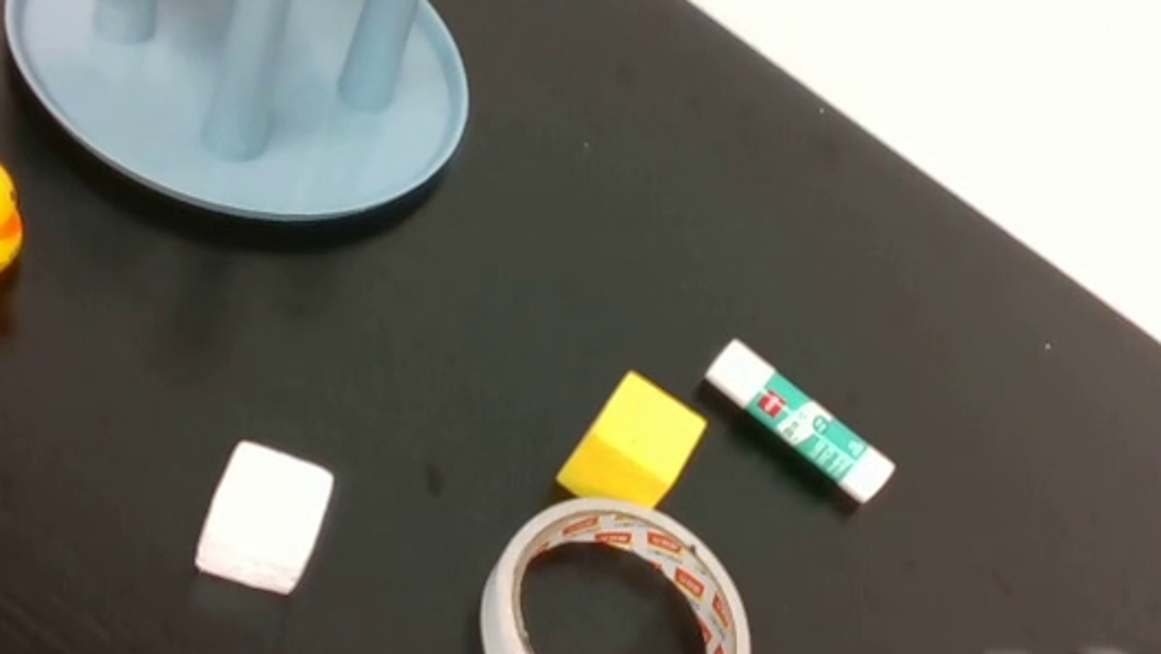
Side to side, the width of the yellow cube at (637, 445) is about 3.5 centimeters.
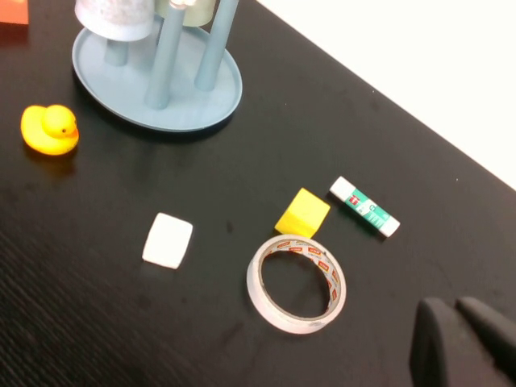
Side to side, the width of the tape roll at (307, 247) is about 9.1 centimeters.
